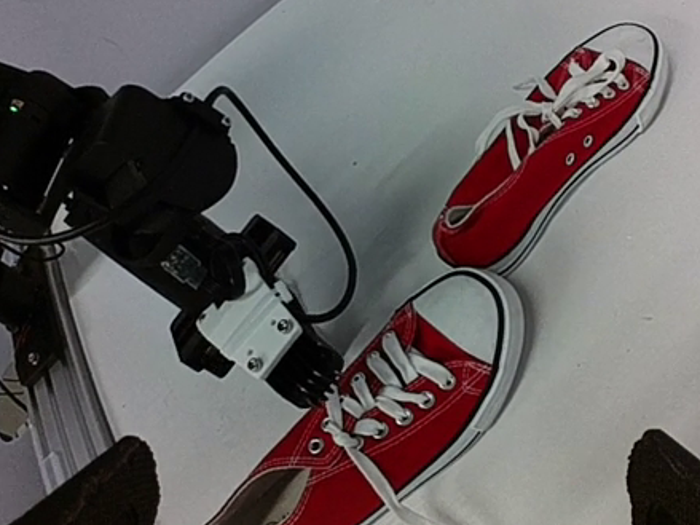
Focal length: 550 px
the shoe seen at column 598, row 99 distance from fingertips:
13 inches
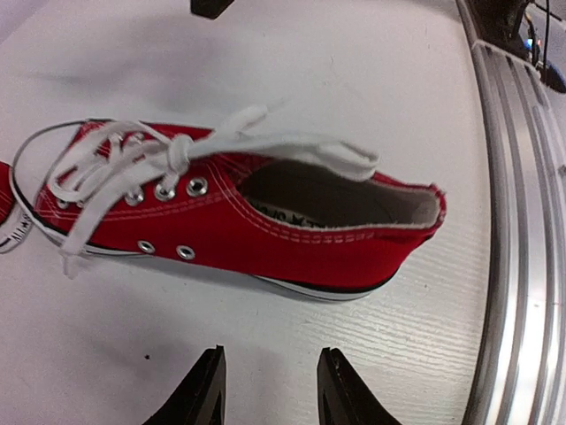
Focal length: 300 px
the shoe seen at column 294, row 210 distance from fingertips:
3 inches
